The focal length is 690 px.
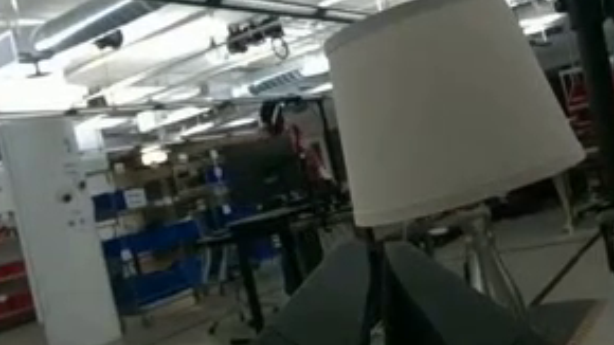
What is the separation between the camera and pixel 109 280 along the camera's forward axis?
547.0 centimetres

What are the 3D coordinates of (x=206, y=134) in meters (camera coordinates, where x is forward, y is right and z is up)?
(5.736, -0.839, 0.322)

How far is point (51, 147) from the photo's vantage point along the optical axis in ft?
18.17

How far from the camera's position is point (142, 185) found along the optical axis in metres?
5.74

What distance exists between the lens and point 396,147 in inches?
26.09

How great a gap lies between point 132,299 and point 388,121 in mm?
5227

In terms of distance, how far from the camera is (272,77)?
5.62 metres

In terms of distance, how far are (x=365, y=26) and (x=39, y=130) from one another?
5320 mm

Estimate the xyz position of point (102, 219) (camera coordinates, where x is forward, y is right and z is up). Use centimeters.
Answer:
(563.8, -167.1, -37.7)

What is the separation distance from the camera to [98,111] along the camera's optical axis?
5.84m

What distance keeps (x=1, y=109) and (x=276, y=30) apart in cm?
227.4

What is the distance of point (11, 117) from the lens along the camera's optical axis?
5.41 metres

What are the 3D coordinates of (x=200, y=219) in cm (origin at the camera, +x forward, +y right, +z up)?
(566.7, -87.8, -37.9)

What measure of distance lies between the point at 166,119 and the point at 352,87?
5.28 m

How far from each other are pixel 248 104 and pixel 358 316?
5.68 metres

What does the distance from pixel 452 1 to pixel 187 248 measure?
5167 mm

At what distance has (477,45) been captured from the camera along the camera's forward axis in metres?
0.67

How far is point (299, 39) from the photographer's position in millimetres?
5561
